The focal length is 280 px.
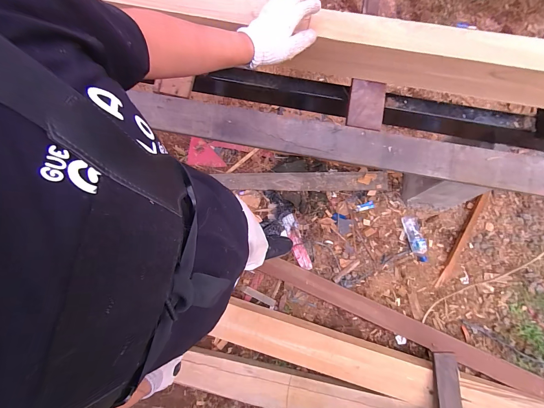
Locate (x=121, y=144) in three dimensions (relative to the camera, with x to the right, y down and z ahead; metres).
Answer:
(-0.107, -0.042, 0.200)

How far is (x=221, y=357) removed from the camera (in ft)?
4.24

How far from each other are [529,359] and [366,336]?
0.78m

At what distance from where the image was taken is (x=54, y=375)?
0.17 m

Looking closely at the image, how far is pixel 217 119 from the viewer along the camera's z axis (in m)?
0.71

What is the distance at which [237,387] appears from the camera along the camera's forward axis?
3.938ft

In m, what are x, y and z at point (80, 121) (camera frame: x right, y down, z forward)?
(-0.121, -0.052, 0.176)

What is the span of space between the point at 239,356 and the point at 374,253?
81.6 centimetres

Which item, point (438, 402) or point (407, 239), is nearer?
point (438, 402)

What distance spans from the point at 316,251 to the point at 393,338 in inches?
21.45

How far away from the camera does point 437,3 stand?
5.974 ft

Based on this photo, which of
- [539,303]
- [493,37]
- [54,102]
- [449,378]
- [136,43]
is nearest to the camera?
[54,102]

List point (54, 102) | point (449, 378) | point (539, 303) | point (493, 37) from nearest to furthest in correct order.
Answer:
1. point (54, 102)
2. point (493, 37)
3. point (449, 378)
4. point (539, 303)

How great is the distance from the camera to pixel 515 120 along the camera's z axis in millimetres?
800

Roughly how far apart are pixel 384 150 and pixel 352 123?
0.10 metres

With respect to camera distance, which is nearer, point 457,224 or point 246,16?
point 246,16

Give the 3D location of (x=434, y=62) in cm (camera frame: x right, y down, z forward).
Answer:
(36.2, -31.4, 62.4)

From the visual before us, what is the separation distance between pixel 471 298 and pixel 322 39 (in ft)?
4.73

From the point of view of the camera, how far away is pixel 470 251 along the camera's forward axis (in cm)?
145.3

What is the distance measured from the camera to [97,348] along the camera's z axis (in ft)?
0.60

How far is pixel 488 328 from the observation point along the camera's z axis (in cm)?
137.1

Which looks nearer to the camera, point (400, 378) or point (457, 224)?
point (400, 378)

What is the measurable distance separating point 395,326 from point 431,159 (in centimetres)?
93.3
